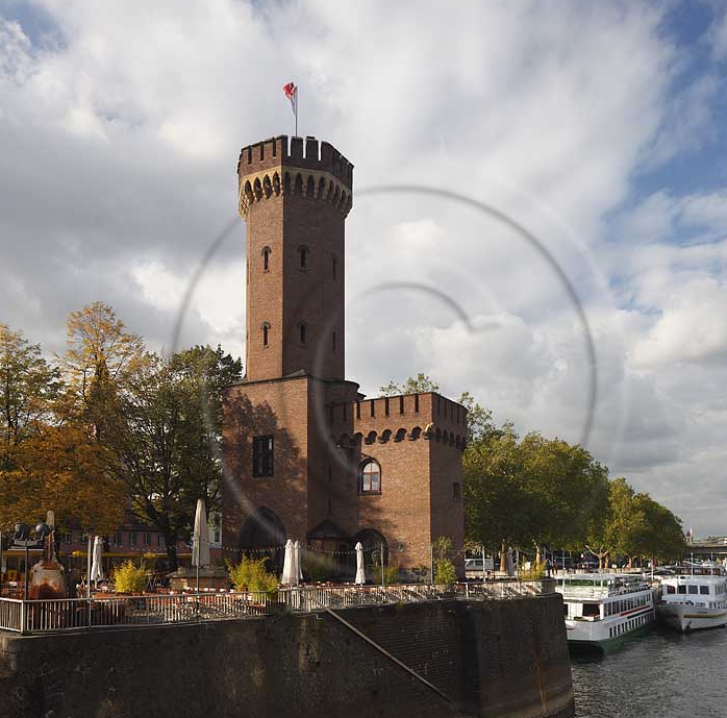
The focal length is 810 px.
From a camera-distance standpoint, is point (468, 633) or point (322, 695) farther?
point (468, 633)

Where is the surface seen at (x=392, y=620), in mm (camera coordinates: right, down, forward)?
(1087, 9901, 30351)

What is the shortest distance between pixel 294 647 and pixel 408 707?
22.0 feet

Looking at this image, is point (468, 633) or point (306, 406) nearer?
point (468, 633)

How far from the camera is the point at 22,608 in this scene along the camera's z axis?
65.5ft

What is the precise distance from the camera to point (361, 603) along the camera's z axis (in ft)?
97.3

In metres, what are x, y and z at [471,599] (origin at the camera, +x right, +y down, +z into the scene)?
(4.73, 10.56, 35.08)

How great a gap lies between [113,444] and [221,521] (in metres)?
9.27

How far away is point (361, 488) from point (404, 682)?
809 inches

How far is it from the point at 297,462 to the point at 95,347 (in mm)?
13561

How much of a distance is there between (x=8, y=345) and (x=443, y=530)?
1083 inches

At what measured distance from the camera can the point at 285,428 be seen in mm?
50739

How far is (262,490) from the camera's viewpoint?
50925mm

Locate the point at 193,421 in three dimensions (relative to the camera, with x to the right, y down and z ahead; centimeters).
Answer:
(-1145, 426, 5519)

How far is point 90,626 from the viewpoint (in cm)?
2099

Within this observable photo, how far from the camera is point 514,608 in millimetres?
37963

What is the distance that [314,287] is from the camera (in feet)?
178

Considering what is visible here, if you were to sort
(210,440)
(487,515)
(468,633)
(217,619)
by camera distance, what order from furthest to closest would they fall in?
(487,515)
(210,440)
(468,633)
(217,619)

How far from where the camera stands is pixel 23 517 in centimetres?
4056

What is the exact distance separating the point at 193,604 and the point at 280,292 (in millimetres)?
31430

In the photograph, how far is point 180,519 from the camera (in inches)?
2224

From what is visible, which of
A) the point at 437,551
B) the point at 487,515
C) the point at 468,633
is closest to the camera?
the point at 468,633

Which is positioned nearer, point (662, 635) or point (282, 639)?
point (282, 639)
